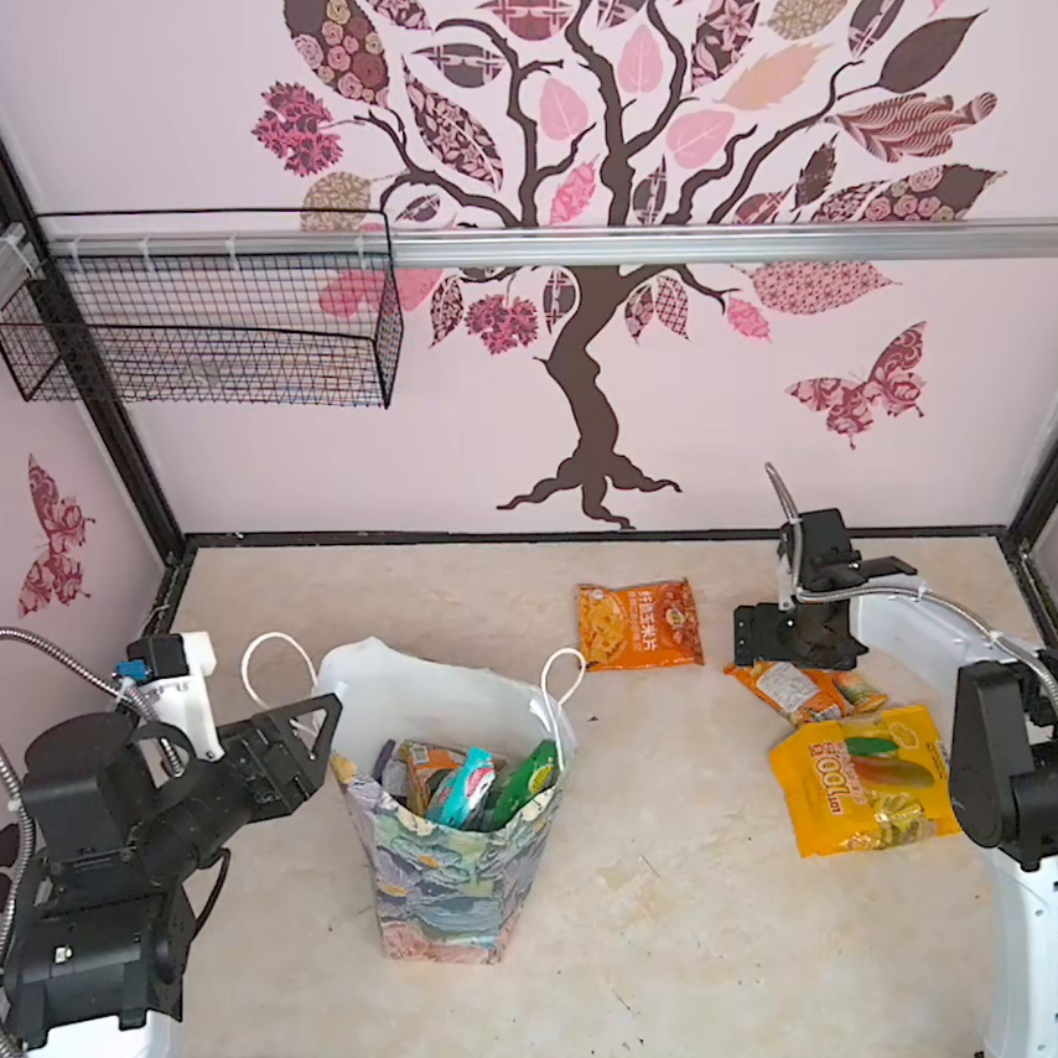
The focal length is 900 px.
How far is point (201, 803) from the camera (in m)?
0.575
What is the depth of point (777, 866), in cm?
93.7
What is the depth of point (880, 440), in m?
1.186
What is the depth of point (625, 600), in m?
1.127
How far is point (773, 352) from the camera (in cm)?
108.2
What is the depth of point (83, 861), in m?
0.499
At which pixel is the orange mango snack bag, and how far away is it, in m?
(428, 765), 0.905 m
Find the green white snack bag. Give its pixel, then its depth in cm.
(538, 771), 77.2 cm
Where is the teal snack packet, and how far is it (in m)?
(471, 795), 0.739 m
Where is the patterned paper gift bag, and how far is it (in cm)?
(452, 781), 73.8 cm
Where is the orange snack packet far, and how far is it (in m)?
(651, 625), 1.108 m
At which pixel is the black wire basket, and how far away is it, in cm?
(157, 335), 122.7 cm
